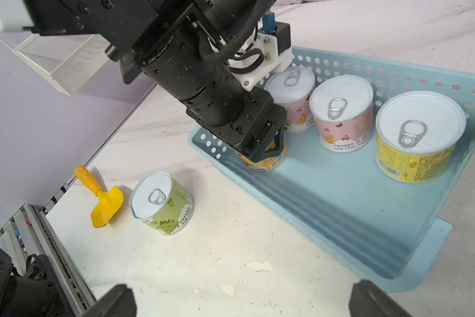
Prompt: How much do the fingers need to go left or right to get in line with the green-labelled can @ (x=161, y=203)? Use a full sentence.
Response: The lateral move that lines the hand up with the green-labelled can @ (x=161, y=203) is 11.1 centimetres left.

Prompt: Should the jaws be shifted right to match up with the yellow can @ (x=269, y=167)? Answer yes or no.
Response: yes

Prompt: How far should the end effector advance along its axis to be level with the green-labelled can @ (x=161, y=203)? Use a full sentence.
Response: Looking down the gripper's axis, the fingertips are behind the green-labelled can @ (x=161, y=203) by 21.2 centimetres.

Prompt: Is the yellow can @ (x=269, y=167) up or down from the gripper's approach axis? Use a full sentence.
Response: In the gripper frame, the vertical direction toward the yellow can @ (x=269, y=167) is down.

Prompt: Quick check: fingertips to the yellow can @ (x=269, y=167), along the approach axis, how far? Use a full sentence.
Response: The along-axis distance from the fingertips to the yellow can @ (x=269, y=167) works out to 24.5 centimetres.

